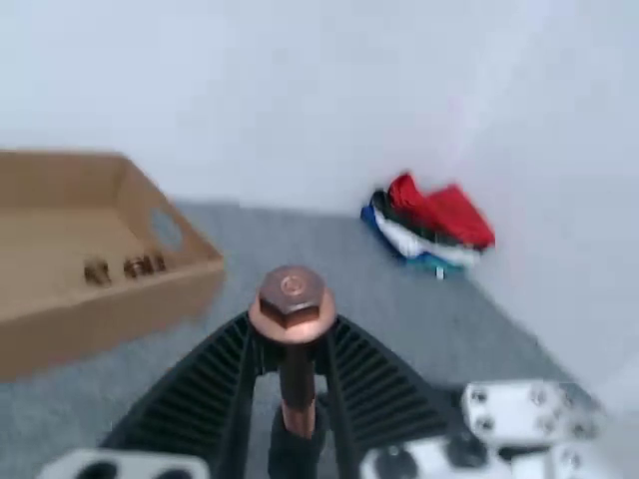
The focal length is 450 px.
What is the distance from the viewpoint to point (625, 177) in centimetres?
60.5

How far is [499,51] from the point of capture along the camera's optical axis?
2.342 ft

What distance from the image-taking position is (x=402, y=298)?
0.62 metres

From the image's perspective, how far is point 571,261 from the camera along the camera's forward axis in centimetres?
65.9

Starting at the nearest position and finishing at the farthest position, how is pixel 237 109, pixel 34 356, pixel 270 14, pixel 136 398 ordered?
pixel 34 356 → pixel 136 398 → pixel 270 14 → pixel 237 109

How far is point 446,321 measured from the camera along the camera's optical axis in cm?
62.3

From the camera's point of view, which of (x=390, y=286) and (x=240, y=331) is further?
(x=390, y=286)

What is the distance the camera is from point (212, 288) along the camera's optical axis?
39.5 cm

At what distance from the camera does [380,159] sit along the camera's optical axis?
73.5 centimetres

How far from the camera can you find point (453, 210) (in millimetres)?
790

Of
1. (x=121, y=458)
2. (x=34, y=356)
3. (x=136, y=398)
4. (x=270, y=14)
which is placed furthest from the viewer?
(x=270, y=14)

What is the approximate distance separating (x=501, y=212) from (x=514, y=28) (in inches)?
11.20

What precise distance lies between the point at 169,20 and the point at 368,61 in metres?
0.26

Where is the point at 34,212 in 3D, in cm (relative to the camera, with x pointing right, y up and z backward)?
(-27.3, 2.6, -43.4)

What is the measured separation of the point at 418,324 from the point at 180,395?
523 millimetres

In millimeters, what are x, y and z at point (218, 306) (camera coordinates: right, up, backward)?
(-98, -66, -441)

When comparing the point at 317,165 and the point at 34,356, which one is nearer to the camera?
the point at 34,356

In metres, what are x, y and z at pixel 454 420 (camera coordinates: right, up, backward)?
(0.025, -0.034, -0.084)

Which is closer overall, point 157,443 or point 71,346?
point 157,443

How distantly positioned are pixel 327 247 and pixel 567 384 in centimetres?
38.1

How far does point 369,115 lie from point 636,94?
0.35 metres

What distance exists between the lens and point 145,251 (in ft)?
1.50

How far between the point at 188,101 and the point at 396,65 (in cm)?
29.5
